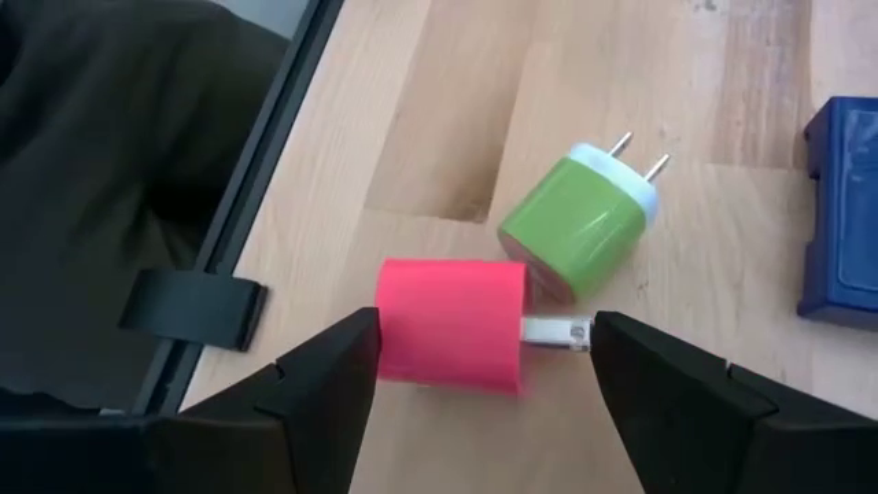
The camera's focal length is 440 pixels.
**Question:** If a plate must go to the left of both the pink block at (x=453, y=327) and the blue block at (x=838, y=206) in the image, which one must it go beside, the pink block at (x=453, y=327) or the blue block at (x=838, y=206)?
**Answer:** the pink block

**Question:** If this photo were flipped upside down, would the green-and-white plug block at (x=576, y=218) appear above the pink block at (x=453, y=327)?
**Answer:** no

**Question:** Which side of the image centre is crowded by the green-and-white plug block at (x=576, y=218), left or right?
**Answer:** right

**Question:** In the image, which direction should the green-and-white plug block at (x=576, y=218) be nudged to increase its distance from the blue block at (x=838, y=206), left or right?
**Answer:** left

